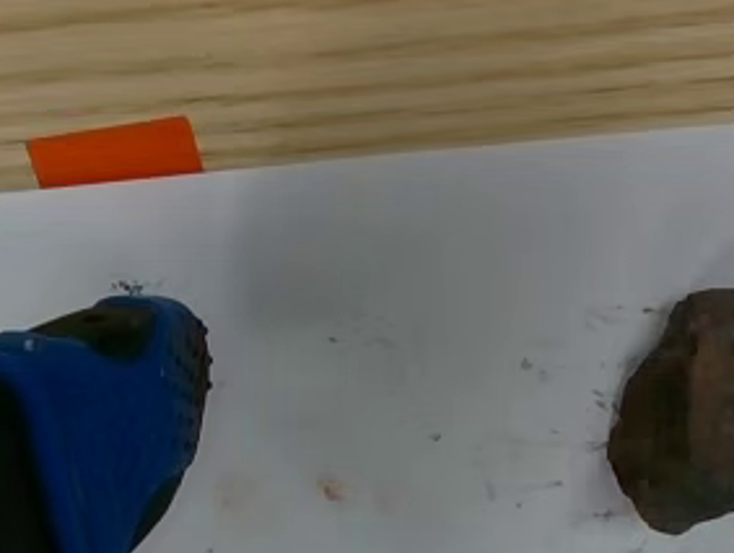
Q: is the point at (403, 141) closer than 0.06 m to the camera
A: no
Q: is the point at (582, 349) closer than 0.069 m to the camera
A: no
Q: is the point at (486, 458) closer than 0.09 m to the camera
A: no
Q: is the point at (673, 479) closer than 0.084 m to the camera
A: no
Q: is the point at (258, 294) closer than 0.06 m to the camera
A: no
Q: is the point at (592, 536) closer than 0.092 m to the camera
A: no
